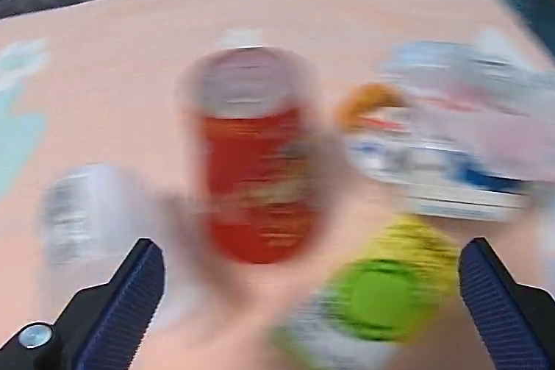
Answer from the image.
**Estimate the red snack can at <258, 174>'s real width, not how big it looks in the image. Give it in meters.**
Roughly 0.056 m.

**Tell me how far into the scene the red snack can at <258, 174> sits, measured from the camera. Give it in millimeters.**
Approximately 218 mm.

